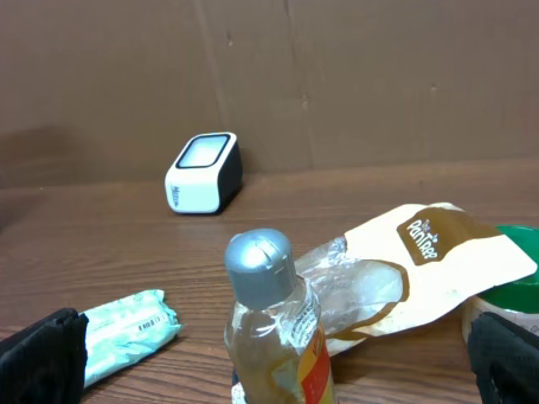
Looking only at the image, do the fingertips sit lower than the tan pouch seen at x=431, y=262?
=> Yes.
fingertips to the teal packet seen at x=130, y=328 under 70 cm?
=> Yes.
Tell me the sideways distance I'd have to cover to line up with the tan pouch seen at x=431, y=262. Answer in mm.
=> Right 103 mm.
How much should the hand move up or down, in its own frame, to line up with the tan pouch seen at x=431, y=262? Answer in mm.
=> Down 91 mm.
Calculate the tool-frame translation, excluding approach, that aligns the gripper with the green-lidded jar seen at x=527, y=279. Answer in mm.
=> Right 145 mm; down 74 mm.
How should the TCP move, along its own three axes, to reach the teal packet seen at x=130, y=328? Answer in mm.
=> Left 141 mm; down 185 mm; forward 187 mm.
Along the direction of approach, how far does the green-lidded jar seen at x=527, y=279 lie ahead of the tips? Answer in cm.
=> 11.7 cm.
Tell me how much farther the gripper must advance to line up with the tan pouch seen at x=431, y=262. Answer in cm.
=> 15.8 cm.
